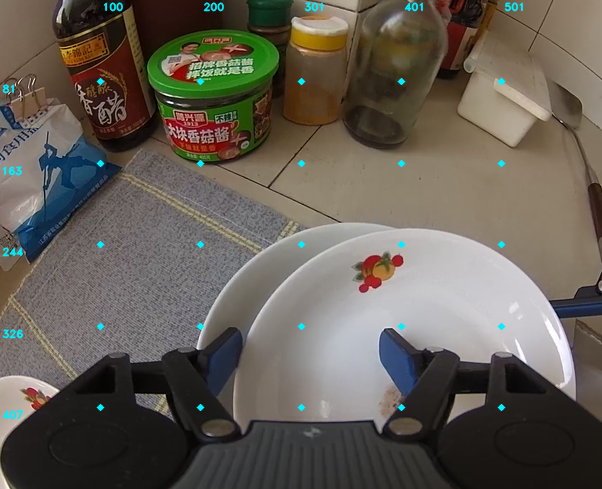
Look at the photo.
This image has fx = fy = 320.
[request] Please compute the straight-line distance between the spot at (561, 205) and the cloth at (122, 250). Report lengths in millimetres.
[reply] 432mm
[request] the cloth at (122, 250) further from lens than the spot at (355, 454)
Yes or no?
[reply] Yes
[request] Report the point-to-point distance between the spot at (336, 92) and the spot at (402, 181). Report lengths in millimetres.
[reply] 99mm
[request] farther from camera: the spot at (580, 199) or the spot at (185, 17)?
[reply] The spot at (580, 199)
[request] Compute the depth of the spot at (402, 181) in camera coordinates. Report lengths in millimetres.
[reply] 257mm
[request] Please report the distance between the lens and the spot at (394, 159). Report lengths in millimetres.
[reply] 270mm
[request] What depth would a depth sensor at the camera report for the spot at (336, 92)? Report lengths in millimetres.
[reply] 260mm
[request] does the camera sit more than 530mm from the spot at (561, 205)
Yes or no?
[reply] No
